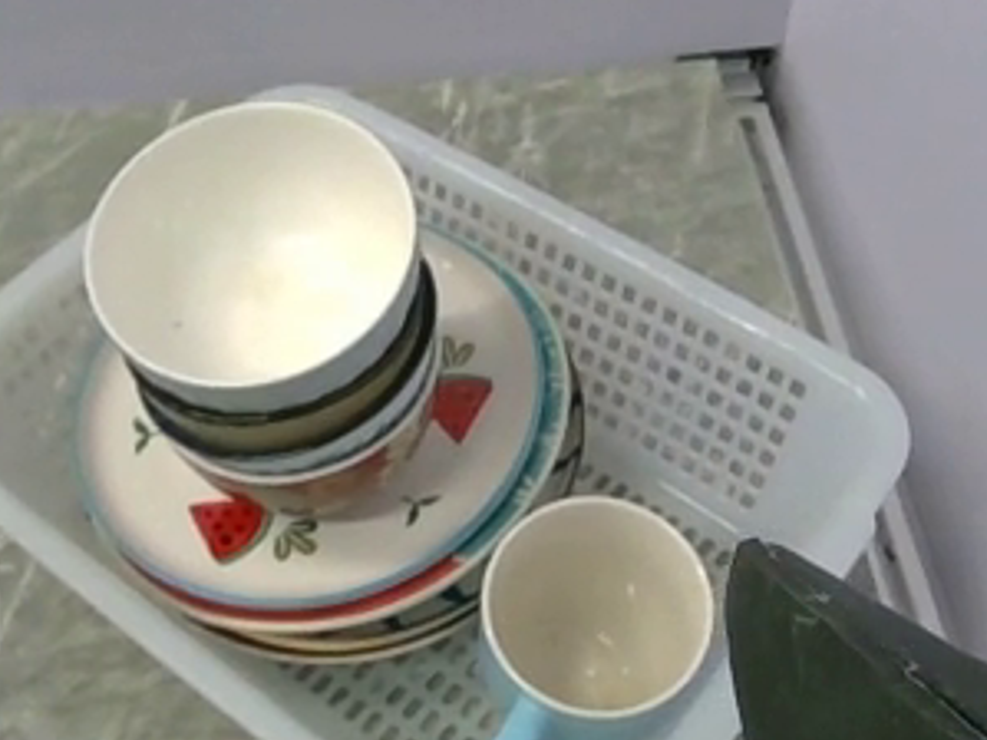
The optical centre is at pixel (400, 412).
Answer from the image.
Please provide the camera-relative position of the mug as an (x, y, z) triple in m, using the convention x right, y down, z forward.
(0.075, 0.068, 0.492)
